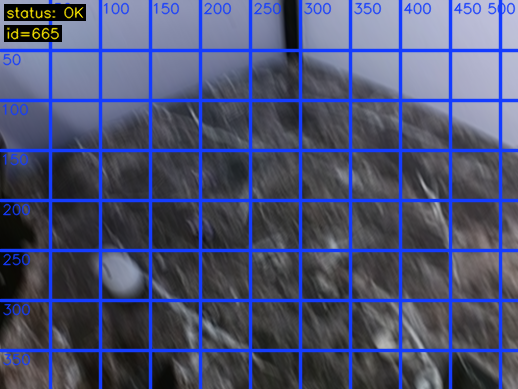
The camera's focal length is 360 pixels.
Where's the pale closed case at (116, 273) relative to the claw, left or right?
Left
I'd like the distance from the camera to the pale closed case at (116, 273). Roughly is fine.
31 cm
